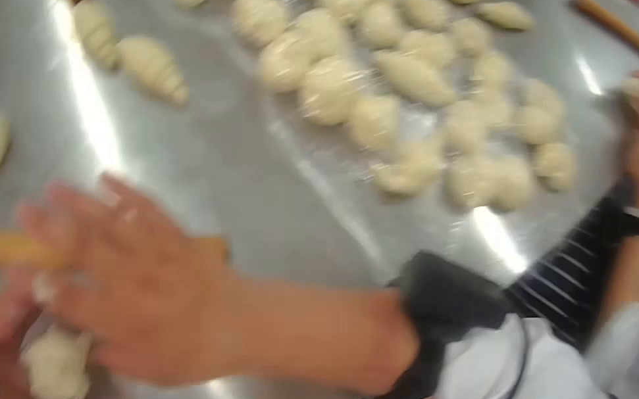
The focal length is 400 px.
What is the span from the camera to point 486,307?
0.713ft

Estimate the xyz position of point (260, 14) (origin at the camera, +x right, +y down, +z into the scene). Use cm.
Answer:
(-5.5, -16.8, 33.6)

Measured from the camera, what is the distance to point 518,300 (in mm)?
537

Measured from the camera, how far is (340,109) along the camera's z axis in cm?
32.8

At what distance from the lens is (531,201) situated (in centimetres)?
36.5

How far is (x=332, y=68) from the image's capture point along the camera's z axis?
0.33 metres

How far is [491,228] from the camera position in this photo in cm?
35.6

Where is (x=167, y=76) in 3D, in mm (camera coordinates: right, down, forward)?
(-123, -99, 298)

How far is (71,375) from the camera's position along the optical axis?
0.634ft

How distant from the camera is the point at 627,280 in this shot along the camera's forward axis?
1.307ft

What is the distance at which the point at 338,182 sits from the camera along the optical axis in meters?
0.33

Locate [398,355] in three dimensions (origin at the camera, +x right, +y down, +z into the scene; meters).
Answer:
(0.048, 0.097, 0.233)
